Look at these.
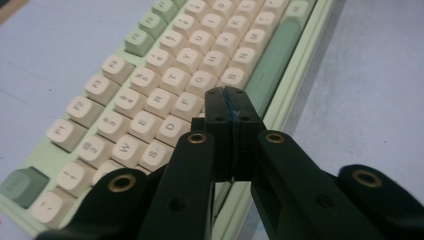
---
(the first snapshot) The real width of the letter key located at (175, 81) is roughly 1.7 cm.
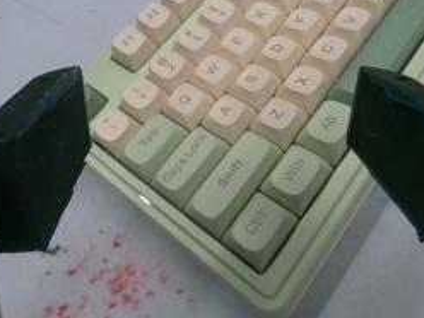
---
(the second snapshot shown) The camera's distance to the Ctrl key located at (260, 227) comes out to 12.6 cm.
